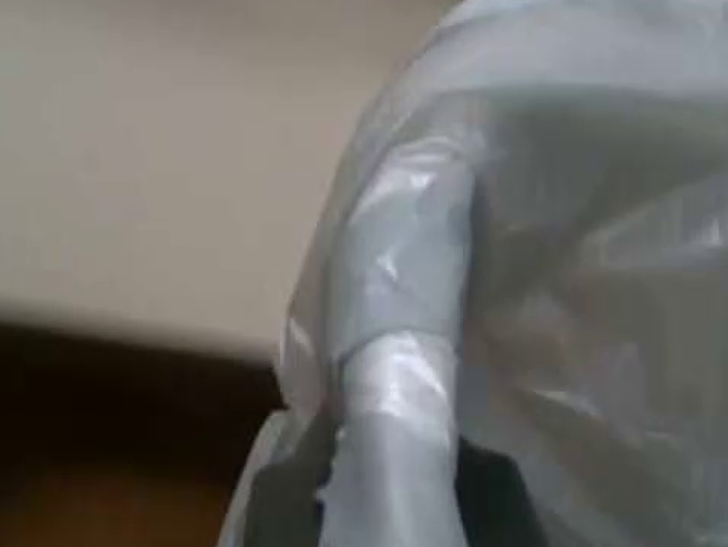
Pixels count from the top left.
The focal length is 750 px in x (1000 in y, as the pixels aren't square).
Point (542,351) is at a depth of 171 millimetres.
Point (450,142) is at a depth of 154 millimetres.
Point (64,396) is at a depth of 623 millimetres.
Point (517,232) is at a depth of 161 millimetres.
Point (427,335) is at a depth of 133 millimetres.
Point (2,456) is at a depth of 555 millimetres.
